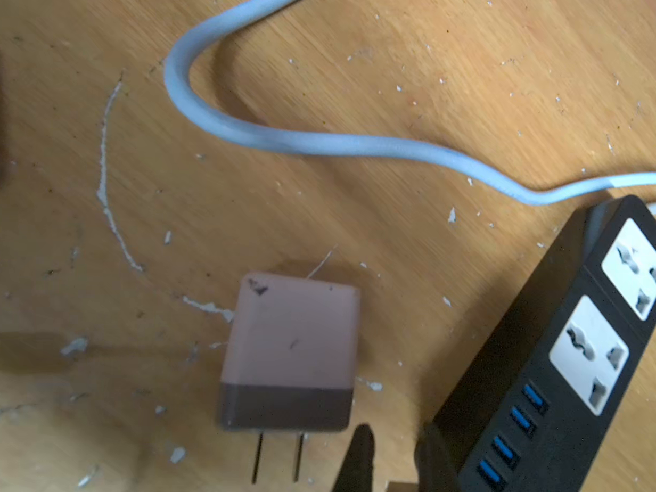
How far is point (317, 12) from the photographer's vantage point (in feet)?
0.539

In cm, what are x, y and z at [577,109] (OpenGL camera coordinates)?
(15.0, 7.7, -19.2)

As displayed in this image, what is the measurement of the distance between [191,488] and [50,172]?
10.8 centimetres

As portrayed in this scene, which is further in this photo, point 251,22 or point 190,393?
point 251,22

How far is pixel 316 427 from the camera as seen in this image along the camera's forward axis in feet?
0.373

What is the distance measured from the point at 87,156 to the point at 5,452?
0.285 ft

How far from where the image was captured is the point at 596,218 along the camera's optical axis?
15.8 centimetres

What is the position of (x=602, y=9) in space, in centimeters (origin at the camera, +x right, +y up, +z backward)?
(18.5, 15.0, -21.1)

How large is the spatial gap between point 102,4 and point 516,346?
0.201m

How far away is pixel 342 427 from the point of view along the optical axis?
0.115 meters

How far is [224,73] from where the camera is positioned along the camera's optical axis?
152 mm

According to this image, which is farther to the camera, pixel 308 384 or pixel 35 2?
pixel 35 2

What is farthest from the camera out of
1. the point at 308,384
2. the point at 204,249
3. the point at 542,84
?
the point at 542,84

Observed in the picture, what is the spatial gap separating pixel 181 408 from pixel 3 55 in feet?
0.410

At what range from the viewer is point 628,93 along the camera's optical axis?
204mm

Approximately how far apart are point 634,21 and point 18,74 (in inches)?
13.40

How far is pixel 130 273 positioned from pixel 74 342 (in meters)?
0.024

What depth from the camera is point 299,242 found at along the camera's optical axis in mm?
148

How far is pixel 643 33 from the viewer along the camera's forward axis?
0.713 ft

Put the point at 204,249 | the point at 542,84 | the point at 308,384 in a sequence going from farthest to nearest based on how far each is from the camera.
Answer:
the point at 542,84 → the point at 204,249 → the point at 308,384

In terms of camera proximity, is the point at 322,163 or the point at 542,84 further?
the point at 542,84

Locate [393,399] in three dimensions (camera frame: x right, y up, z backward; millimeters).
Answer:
(28, -59, -145)

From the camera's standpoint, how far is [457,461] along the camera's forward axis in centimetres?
12.0
